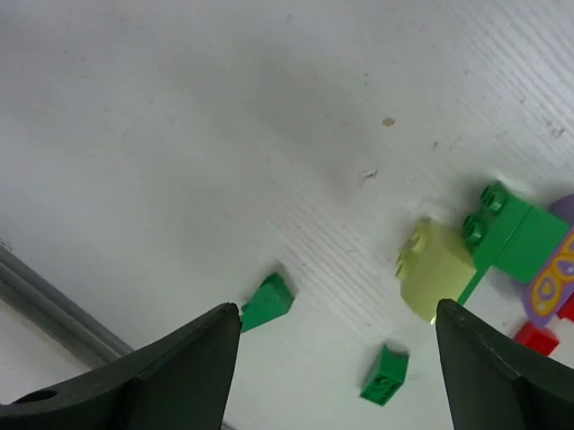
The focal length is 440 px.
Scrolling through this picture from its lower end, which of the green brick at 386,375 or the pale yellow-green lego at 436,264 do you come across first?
the green brick
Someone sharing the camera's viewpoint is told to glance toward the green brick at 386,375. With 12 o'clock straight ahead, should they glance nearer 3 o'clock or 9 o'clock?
3 o'clock
